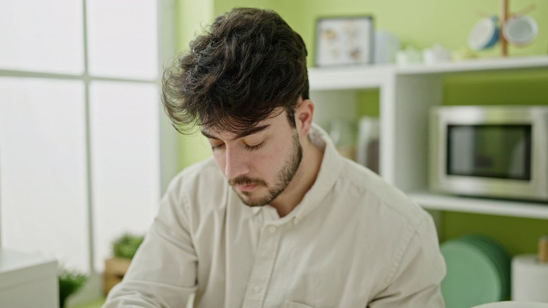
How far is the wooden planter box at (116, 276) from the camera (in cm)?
212.3
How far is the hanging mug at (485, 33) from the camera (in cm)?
194.0
